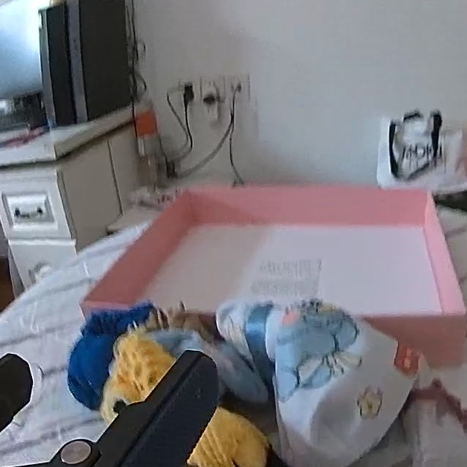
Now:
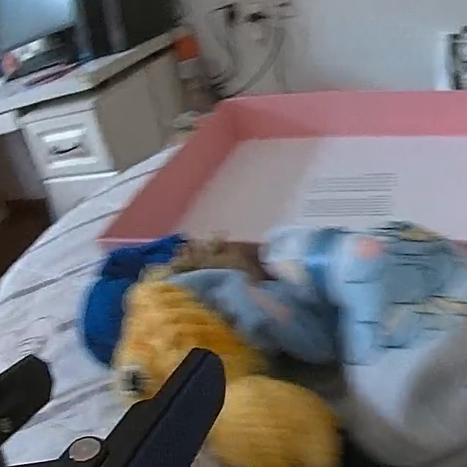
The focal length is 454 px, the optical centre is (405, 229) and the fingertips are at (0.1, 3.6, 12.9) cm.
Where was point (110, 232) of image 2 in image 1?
[89, 297]
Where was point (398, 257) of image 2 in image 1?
[311, 324]
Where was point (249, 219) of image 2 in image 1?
[204, 293]
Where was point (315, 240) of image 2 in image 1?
[252, 311]
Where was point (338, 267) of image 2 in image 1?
[270, 331]
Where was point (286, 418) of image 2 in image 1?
[232, 430]
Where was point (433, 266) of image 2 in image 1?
[335, 331]
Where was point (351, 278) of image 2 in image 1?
[279, 339]
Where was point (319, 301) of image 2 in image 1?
[256, 356]
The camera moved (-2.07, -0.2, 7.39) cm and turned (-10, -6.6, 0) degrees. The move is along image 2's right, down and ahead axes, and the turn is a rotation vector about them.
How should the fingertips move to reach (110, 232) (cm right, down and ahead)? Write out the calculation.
In image 1: (89, 297)
Lens distortion: too large to triangulate
Depth ≈ 25.8 cm
Right of the camera ≈ -19.9 cm
Down from the camera ≈ 0.2 cm
Offset = (right, down, depth) - fingertips = (-19.9, 0.2, 25.8) - (0.1, 3.6, 12.9) = (-20.0, -3.4, 12.9) cm
Would the fingertips close on that exact spot? no
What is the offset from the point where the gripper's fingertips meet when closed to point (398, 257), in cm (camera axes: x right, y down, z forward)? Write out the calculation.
In image 1: (311, 324)
Lens distortion: too large to triangulate
Depth ≈ 18.5 cm
Right of the camera = (x - centre x) · depth / focal length = (398 - 405) · 18.5 / 454 = -0.3 cm
Down from the camera = (y - centre y) · depth / focal length = (257 - 229) · 18.5 / 454 = 1.1 cm
Offset = (right, down, depth) - fingertips = (-0.3, 1.1, 18.5) - (0.1, 3.6, 12.9) = (-0.4, -2.5, 5.6) cm
Would the fingertips close on that exact spot? no
